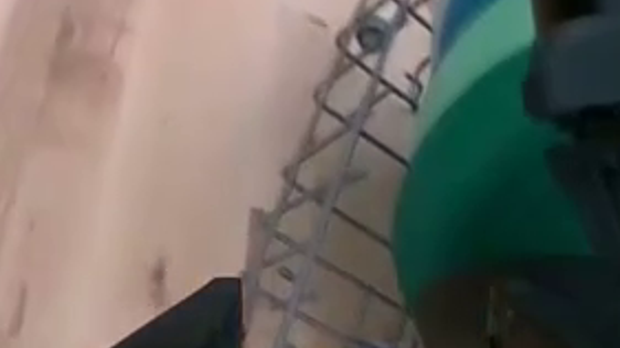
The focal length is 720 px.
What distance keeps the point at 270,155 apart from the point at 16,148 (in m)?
0.153

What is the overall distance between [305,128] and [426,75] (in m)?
0.118

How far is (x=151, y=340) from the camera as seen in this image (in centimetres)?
8.1

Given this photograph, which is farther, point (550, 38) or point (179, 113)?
point (179, 113)

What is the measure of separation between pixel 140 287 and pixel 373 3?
28.6 centimetres

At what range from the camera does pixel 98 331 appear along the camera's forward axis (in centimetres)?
37.3

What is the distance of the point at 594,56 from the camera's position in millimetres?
172

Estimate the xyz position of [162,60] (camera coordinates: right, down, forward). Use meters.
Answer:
(-0.093, -0.071, 0.445)

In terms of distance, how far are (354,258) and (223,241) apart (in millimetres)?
90

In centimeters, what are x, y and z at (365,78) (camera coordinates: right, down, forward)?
(3.9, -6.9, 51.8)

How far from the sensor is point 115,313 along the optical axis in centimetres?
38.0

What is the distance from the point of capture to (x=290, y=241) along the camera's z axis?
0.445m

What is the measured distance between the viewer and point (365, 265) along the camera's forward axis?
466 mm

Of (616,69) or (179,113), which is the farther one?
(179,113)

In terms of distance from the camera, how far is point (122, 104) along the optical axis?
1.385ft

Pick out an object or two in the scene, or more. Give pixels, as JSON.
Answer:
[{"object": "green plate", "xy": [517, 221]}]

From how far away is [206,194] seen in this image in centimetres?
42.9
